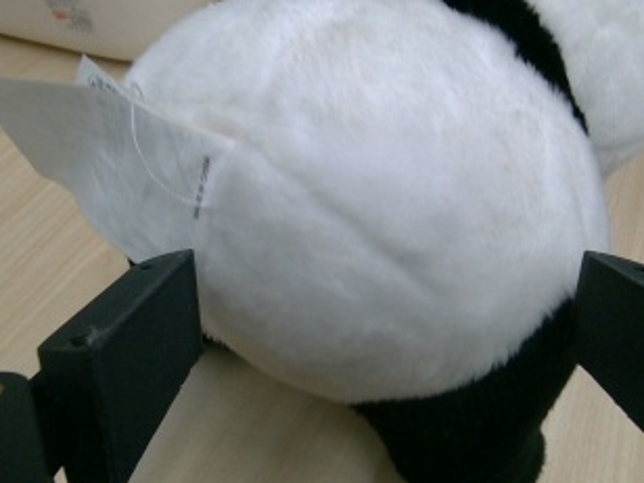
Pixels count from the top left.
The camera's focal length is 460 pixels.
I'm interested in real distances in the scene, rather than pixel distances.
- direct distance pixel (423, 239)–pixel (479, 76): 4.5 centimetres
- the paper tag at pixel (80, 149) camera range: 9.6 centimetres
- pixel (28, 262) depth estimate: 21.7 centimetres
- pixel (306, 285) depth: 8.7 centimetres
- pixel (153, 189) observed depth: 9.0 centimetres
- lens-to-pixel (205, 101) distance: 8.3 centimetres
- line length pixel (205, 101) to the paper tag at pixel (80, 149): 3.2 centimetres
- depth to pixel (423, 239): 7.7 centimetres
